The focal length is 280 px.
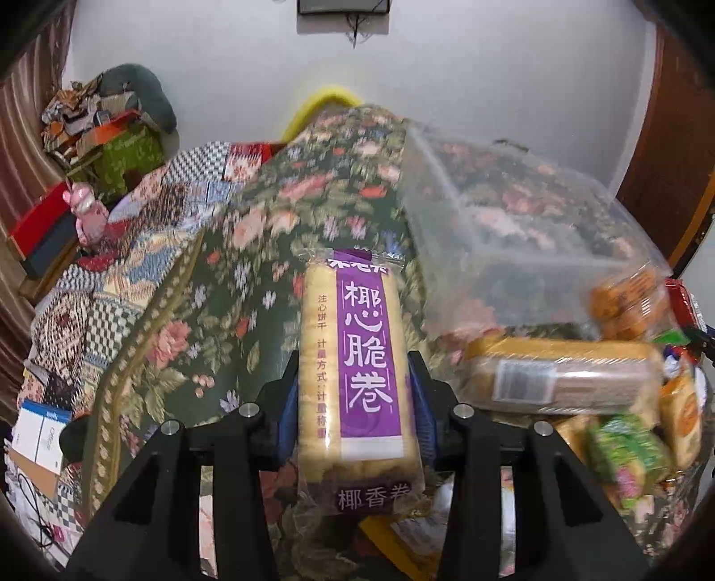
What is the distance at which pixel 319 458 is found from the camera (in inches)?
2.92

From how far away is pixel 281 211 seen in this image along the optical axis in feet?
0.804

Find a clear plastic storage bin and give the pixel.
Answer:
(514, 233)

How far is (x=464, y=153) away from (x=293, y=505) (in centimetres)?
28.5

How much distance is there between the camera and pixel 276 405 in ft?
0.263

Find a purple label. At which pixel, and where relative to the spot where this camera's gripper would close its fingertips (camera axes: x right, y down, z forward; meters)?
[358, 358], offset (0.000, -0.010, -0.034)

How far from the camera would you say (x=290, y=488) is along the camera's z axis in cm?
10.4

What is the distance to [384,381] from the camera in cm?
9.3

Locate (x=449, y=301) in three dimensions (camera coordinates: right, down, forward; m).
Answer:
(0.046, 0.007, 0.134)

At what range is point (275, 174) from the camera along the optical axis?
0.354 metres

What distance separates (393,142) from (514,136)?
4.465 feet

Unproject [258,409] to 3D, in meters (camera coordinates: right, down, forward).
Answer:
(-0.031, 0.037, 0.075)

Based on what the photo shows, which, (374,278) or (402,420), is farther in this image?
(374,278)

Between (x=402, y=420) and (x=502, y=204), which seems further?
(x=502, y=204)

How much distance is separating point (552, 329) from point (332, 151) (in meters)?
0.363

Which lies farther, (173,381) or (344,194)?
(344,194)

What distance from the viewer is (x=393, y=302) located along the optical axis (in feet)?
0.385

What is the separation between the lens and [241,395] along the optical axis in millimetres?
153

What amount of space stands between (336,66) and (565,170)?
1.211 m
